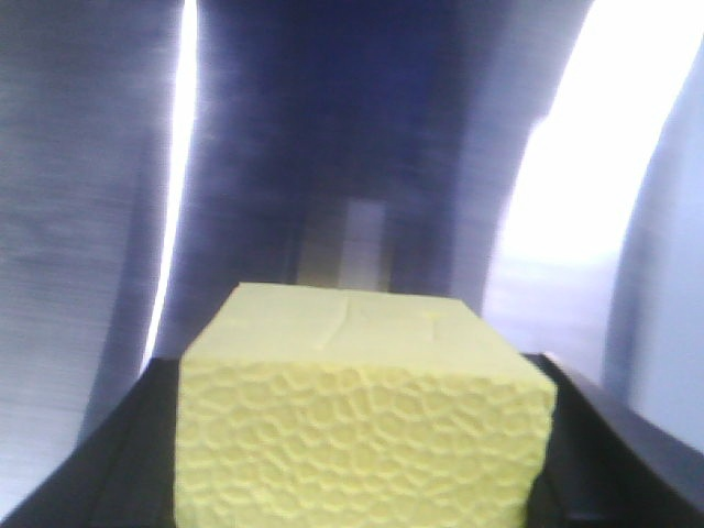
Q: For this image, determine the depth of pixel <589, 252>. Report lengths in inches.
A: 9.5 in
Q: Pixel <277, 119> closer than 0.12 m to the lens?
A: no
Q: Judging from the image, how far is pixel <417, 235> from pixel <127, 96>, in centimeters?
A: 14.1 cm
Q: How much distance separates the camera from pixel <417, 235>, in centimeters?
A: 23.9 cm
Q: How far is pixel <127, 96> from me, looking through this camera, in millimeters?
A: 240 mm
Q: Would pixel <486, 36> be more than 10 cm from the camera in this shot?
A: yes
